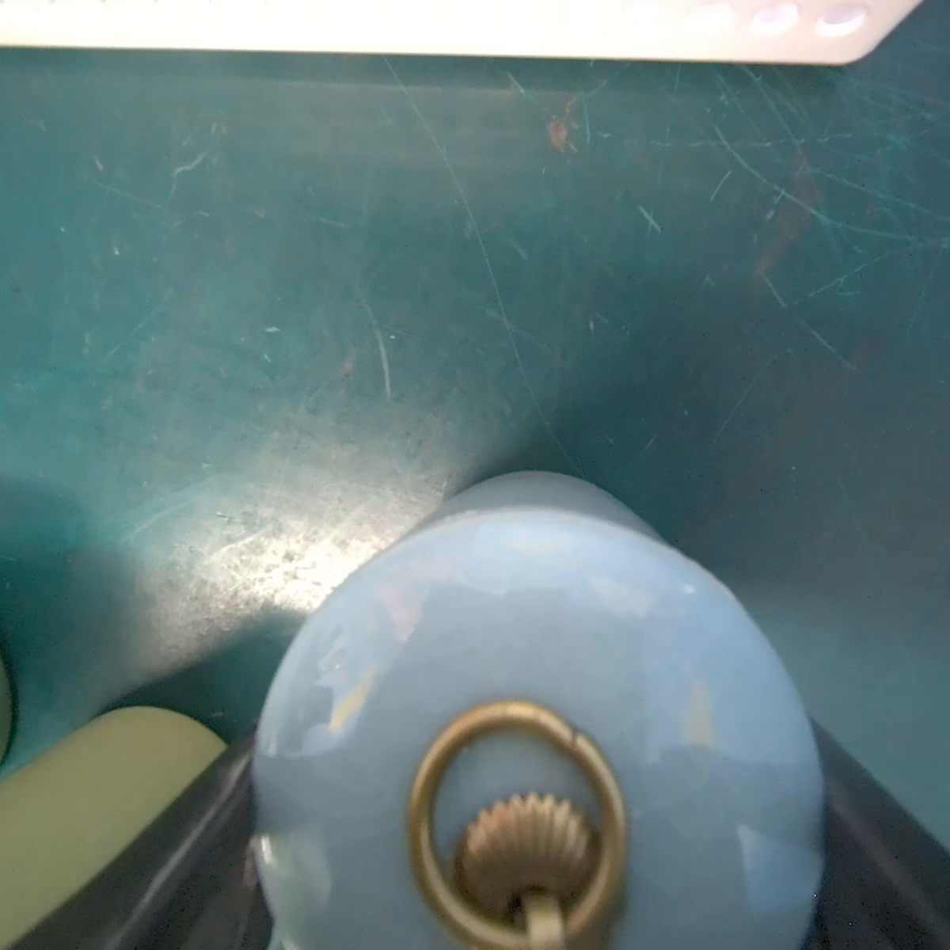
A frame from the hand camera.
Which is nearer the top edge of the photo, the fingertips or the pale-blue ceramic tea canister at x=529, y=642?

The pale-blue ceramic tea canister at x=529, y=642.

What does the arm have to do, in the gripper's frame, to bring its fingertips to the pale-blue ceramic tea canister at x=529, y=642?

3 millimeters to the right, then 37 millimeters up, then 11 millimeters back.

